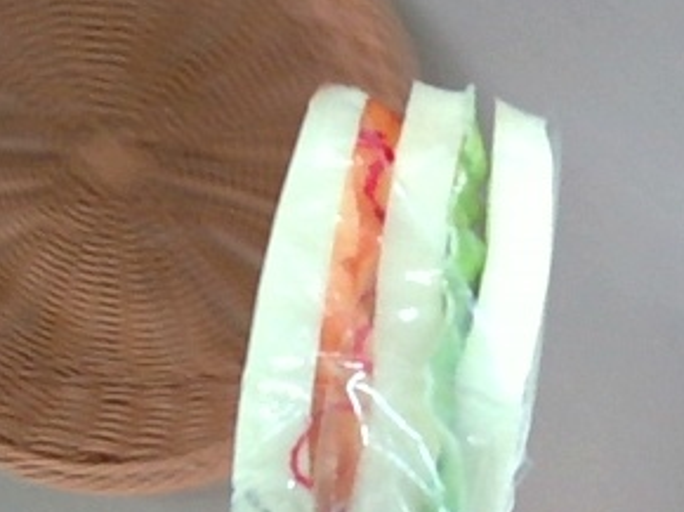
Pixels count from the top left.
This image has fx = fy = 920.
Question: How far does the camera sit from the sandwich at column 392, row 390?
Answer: 13.9 cm

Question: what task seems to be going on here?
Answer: it looks like a plastic-wrapped sandwich is being moved to or from a woven basket.

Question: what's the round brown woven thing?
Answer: it looks like a wicker basket or tray.

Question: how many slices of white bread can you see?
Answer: there are three slices of white bread.

